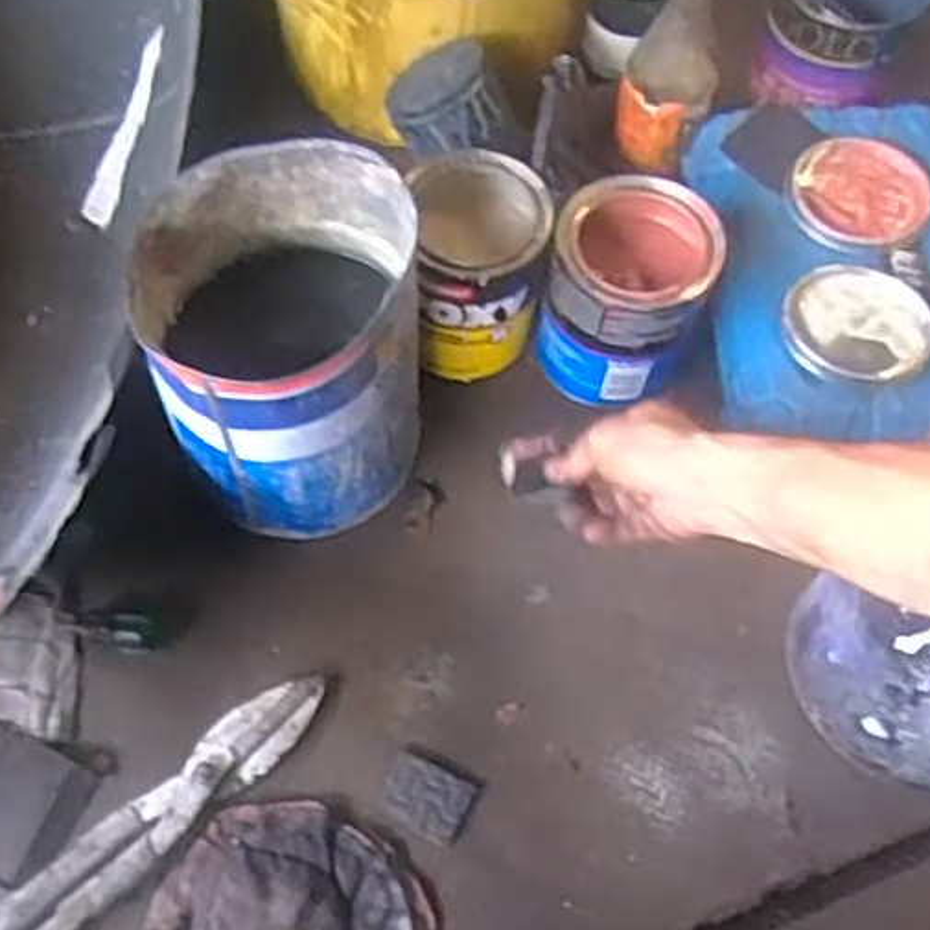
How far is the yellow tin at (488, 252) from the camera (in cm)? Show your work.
Edge pixels: (471, 150), (490, 379)
Physical size: about 15.8 cm
Size in pixels = sqrt((490 - 471)^2 + (379 - 150)^2) = 230 px
Focal length: about 1110 px
Distance from the camera = focal length * physical size / size in pixels = 1110 * 15.8 / 230 = 76.3 cm
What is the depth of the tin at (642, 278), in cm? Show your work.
Edge pixels: (624, 174), (624, 407)
Physical size: about 15.6 cm
Size in pixels = 407 - 174 = 233 px
Distance from the camera = focal length * physical size / size in pixels = 1110 * 15.6 / 233 = 74.3 cm
